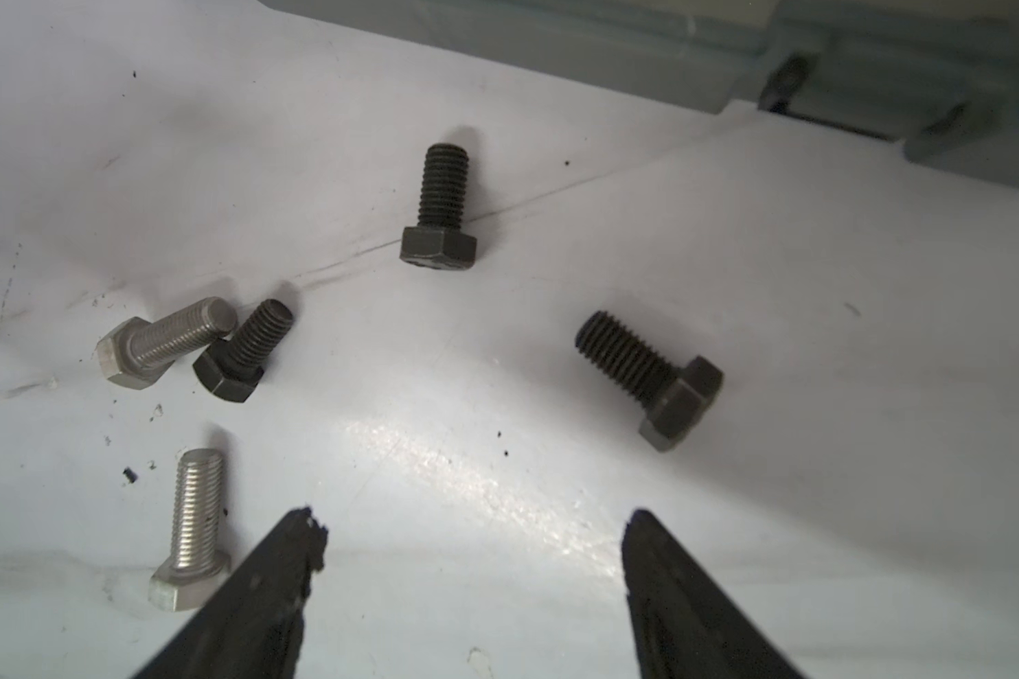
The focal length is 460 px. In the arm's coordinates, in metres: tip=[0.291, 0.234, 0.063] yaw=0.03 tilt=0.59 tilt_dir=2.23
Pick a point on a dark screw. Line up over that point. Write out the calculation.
Dark screw: pixel (676, 393)
Where the gripper would land: (520, 446)
Error right in the picture ≈ 0.042 m
Error up in the picture ≈ 0.024 m
Picture right, in the arm's axes = (cos(yaw), sin(yaw)) = (cos(0.03), sin(0.03)) = (1.000, 0.030)
Picture up, in the arm's axes = (-sin(yaw), cos(yaw)) = (-0.030, 1.000)
Move = error right × picture right + error up × picture up = 0.042 × (1.000, 0.030) + 0.024 × (-0.030, 1.000) = (0.041, 0.025) m
Goal = tip + move = (0.291, 0.234) + (0.041, 0.025) = (0.332, 0.259) m
Distance to move = √(0.041² + 0.025²) = 0.048 m
Already lined up (within 0.02 m)? 0.048 ≥ 0.02, so no
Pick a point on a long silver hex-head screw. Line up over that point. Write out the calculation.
Long silver hex-head screw: pixel (190, 577)
Where the gripper would land: (520, 446)
Error right in the picture ≈ -0.122 m
Error up in the picture ≈ -0.055 m
Picture right, in the arm's axes = (cos(yaw), sin(yaw)) = (cos(0.03), sin(0.03)) = (1.000, 0.030)
Picture up, in the arm's axes = (-sin(yaw), cos(yaw)) = (-0.030, 1.000)
Move = error right × picture right + error up × picture up = -0.122 × (1.000, 0.030) + (-0.055) × (-0.030, 1.000) = (-0.120, -0.059) m
Goal = tip + move = (0.291, 0.234) + (-0.120, -0.059) = (0.171, 0.175) m
Distance to move = √((-0.120)² + (-0.059)²) = 0.134 m
Already lined up (within 0.02 m)? 0.134 ≥ 0.02, so no
